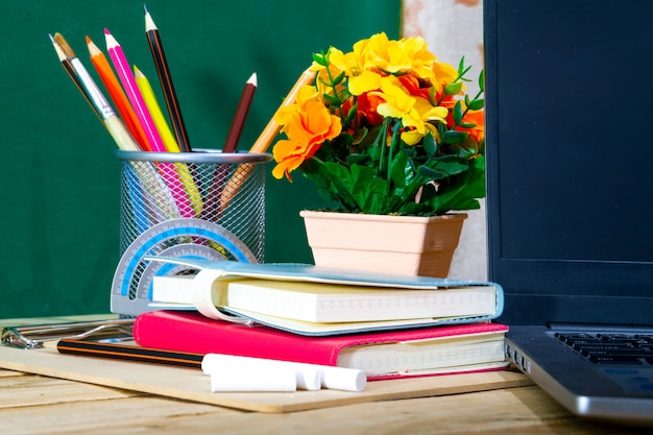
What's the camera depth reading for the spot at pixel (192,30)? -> 97.5 centimeters
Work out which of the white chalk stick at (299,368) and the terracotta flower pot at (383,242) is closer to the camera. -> The white chalk stick
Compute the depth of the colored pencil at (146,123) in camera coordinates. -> 85.6 centimeters
